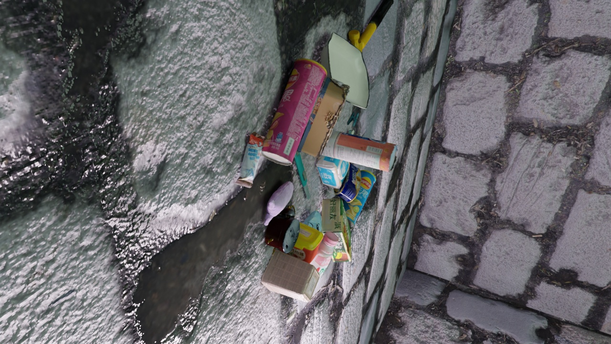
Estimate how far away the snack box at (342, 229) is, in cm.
135.7
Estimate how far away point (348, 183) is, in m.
1.278
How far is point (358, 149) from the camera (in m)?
1.030
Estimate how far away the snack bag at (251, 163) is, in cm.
83.0
